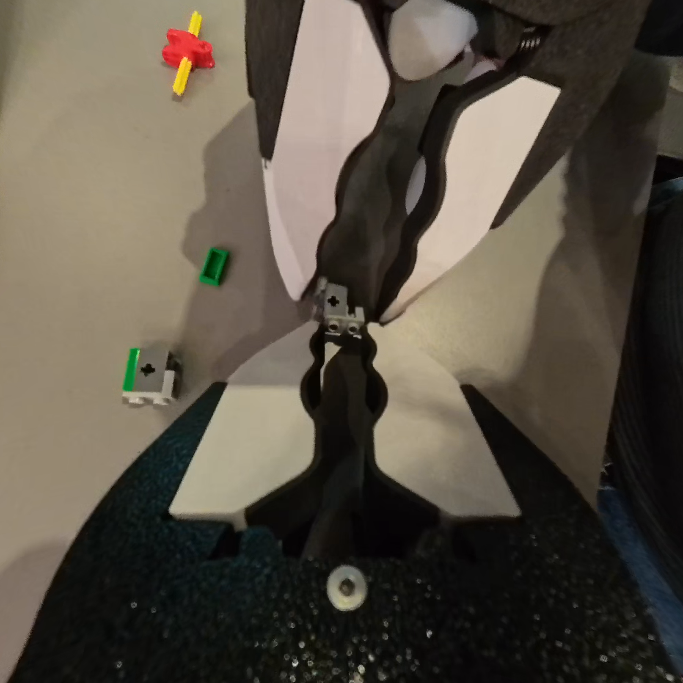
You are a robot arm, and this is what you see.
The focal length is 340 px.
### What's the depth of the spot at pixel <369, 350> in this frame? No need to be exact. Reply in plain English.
From where the picture was taken, the spot at pixel <369, 350> is about 5 inches away.

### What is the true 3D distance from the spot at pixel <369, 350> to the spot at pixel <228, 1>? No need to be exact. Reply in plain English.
A straight line from the spot at pixel <369, 350> to the spot at pixel <228, 1> would be 9 inches long.

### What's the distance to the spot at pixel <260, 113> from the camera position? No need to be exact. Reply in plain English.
The z-distance from the camera to the spot at pixel <260, 113> is 4 inches.

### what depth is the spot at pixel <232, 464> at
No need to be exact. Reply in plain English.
From the look of it, the spot at pixel <232, 464> is 3 inches from the camera.

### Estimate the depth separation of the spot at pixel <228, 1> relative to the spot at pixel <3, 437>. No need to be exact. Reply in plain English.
The additional distance from the camera to the spot at pixel <228, 1>, beyond the spot at pixel <3, 437>, is 3 inches.

